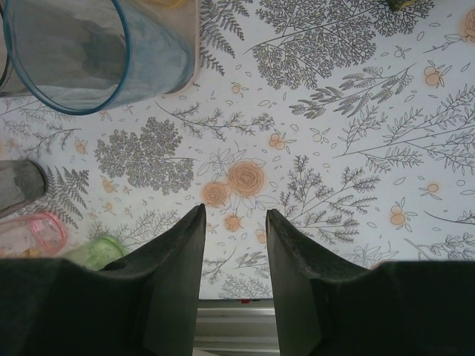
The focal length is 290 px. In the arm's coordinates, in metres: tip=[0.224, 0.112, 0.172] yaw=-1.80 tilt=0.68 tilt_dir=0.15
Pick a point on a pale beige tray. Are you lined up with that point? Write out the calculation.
Pale beige tray: at (182, 18)
Spot straight below the gripper: (282, 158)
Error right in the image ≈ -0.102 m
Error up in the image ≈ 0.135 m
Image right, in the arm's axes = (cos(yaw), sin(yaw)) = (cos(-1.80), sin(-1.80)) = (-0.227, -0.974)
Image up, in the arm's axes = (-sin(yaw), cos(yaw)) = (0.974, -0.227)
Move = error right * image right + error up * image up = -0.102 * (-0.227, -0.974) + 0.135 * (0.974, -0.227) = (0.155, 0.069) m
New position = tip + move = (0.224, 0.112) + (0.155, 0.069) = (0.379, 0.181) m
Distance to move = sqrt(0.155^2 + 0.069^2) = 0.170 m
Lined up (within 0.02 m)? 0.170 >= 0.02, so no
